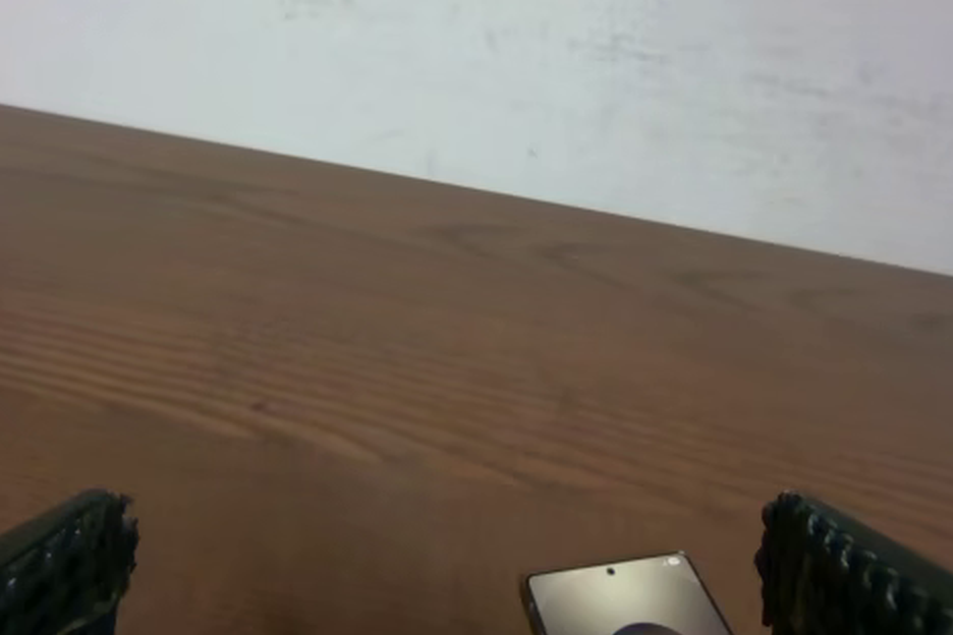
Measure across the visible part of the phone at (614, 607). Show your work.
Actual size ~ 7.8 cm
Endpoints: (526, 607), (715, 607)
Size in pixels = 715 - 526 = 189 px
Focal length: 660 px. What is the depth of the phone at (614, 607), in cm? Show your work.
Distance from the camera = focal length * actual size / size in pixels = 660 * 7.8 / 189 = 27.2 cm
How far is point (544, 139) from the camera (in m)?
0.59
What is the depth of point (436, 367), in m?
0.39
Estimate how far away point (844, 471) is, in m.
0.36
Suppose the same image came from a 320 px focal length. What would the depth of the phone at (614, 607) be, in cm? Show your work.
Distance from the camera = focal length * actual size / size in pixels = 320 * 7.8 / 189 = 13.2 cm
